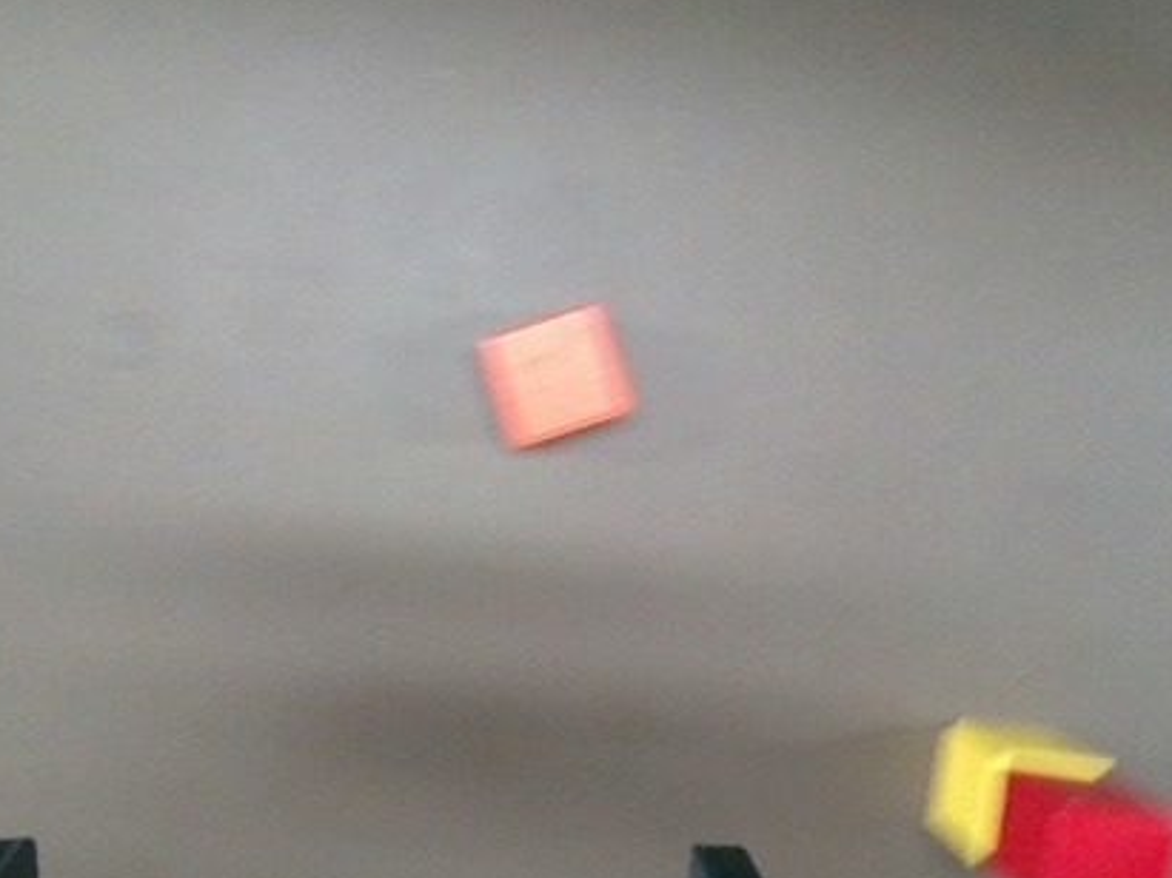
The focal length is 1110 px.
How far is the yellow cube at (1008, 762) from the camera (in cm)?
51.3
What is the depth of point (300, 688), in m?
0.525
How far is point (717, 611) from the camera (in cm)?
52.0
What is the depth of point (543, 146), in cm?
50.1
